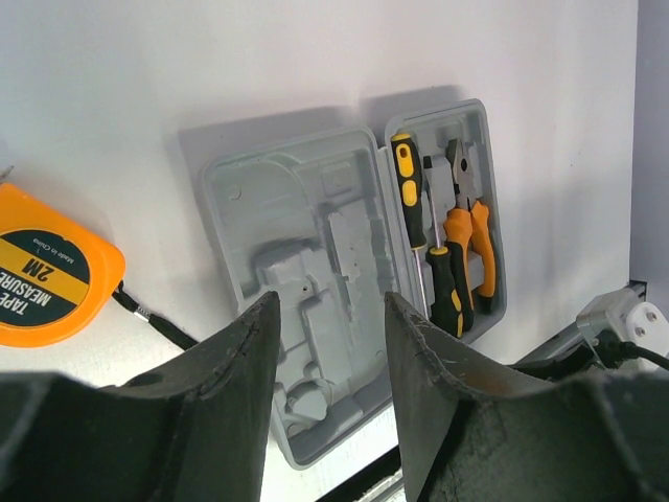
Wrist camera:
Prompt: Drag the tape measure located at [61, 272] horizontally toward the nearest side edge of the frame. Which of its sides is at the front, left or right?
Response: left

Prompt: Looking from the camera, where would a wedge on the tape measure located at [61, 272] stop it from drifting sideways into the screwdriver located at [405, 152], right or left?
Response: right

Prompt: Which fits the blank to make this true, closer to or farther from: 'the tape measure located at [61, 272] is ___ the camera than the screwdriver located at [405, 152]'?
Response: closer to

